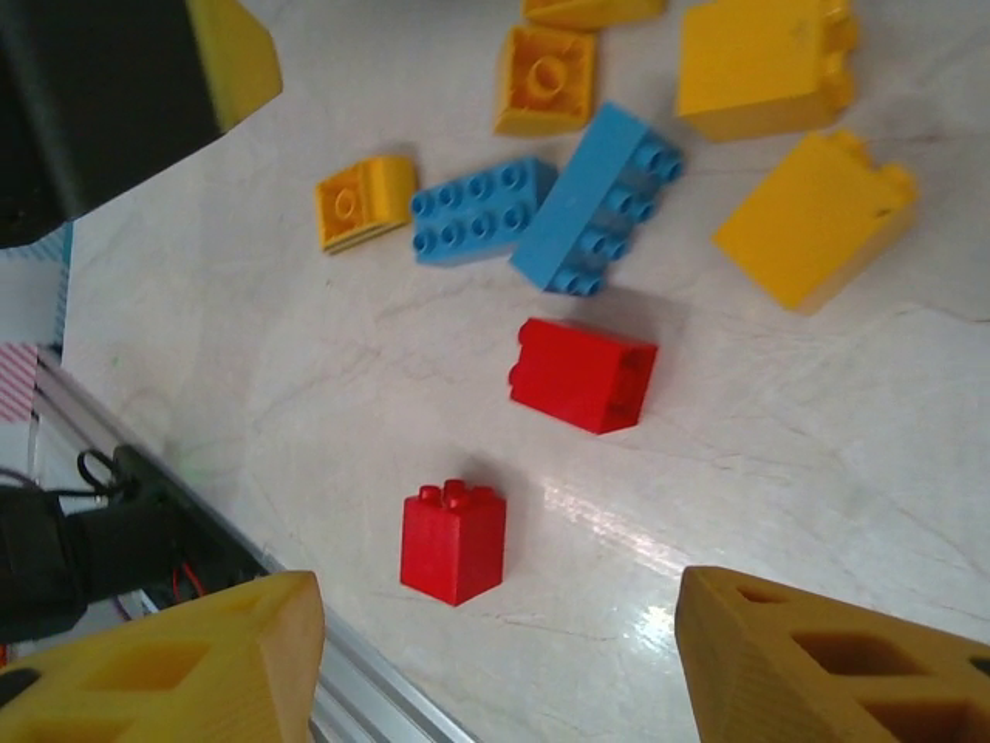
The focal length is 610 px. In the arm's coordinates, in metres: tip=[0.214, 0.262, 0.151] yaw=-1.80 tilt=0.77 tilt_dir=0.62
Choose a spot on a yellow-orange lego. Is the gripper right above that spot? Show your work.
Yellow-orange lego: at (823, 215)
Going straight down, the gripper lands at: (740, 480)
Offset right in the picture: about 0.032 m
Offset up in the picture: about 0.077 m
Picture right, in the arm's axes = (cos(yaw), sin(yaw)) = (cos(-1.80), sin(-1.80)) = (-0.227, -0.974)
Picture up, in the arm's axes = (-sin(yaw), cos(yaw)) = (0.974, -0.227)
Move = offset right * picture right + offset up * picture up = 0.032 * (-0.227, -0.974) + 0.077 * (0.974, -0.227) = (0.068, -0.049) m
New position = tip + move = (0.214, 0.262) + (0.068, -0.049) = (0.282, 0.213) m
Distance to move = sqrt(0.068^2 + (-0.049)^2) = 0.084 m
Lined up (within 0.02 m)? 0.084 >= 0.02, so no
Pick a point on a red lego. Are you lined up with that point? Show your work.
Red lego: at (582, 375)
Going straight down, the gripper lands at: (740, 480)
Offset right in the picture: about -0.042 m
Offset up in the picture: about 0.036 m
Picture right, in the arm's axes = (cos(yaw), sin(yaw)) = (cos(-1.80), sin(-1.80)) = (-0.227, -0.974)
Picture up, in the arm's axes = (-sin(yaw), cos(yaw)) = (0.974, -0.227)
Move = offset right * picture right + offset up * picture up = -0.042 * (-0.227, -0.974) + 0.036 * (0.974, -0.227) = (0.045, 0.033) m
New position = tip + move = (0.214, 0.262) + (0.045, 0.033) = (0.259, 0.295) m
Distance to move = sqrt(0.045^2 + 0.033^2) = 0.056 m
Lined up (within 0.02 m)? 0.056 >= 0.02, so no
